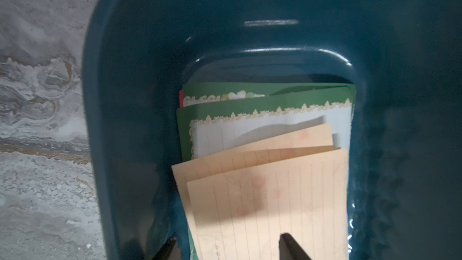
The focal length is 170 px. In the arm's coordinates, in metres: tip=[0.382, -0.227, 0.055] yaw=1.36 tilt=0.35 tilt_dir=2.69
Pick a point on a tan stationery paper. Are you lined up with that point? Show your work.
Tan stationery paper: at (257, 202)
Going straight down, the gripper lands at: (227, 223)
Offset right in the image ≈ 0.019 m
Offset up in the image ≈ 0.012 m
Image right, in the arm's axes = (cos(yaw), sin(yaw)) = (cos(1.36), sin(1.36)) = (0.209, 0.978)
Image up, in the arm's axes = (-sin(yaw), cos(yaw)) = (-0.978, 0.209)
Move = offset right × image right + offset up × image up = 0.019 × (0.209, 0.978) + 0.012 × (-0.978, 0.209) = (-0.008, 0.021) m
Target = tip + move = (0.382, -0.227) + (-0.008, 0.021) = (0.374, -0.206) m
Distance to move = √((-0.008)² + 0.021²) = 0.022 m
Lined up (within 0.02 m)? 0.022 ≥ 0.02, so no
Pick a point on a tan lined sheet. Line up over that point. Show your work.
Tan lined sheet: at (294, 144)
Going straight down, the gripper lands at: (227, 223)
Offset right in the image ≈ 0.042 m
Offset up in the image ≈ 0.048 m
Image right, in the arm's axes = (cos(yaw), sin(yaw)) = (cos(1.36), sin(1.36)) = (0.209, 0.978)
Image up, in the arm's axes = (-sin(yaw), cos(yaw)) = (-0.978, 0.209)
Move = offset right × image right + offset up × image up = 0.042 × (0.209, 0.978) + 0.048 × (-0.978, 0.209) = (-0.038, 0.051) m
Target = tip + move = (0.382, -0.227) + (-0.038, 0.051) = (0.344, -0.176) m
Distance to move = √((-0.038)² + 0.051²) = 0.064 m
Lined up already (within 0.02 m)? 0.064 ≥ 0.02, so no
